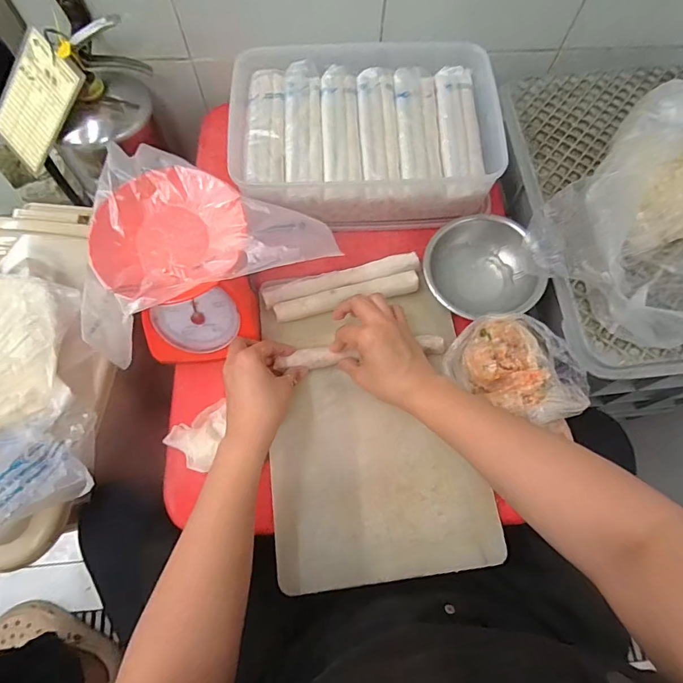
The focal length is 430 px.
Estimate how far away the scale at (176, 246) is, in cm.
53.9
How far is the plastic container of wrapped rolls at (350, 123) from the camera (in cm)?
65.0
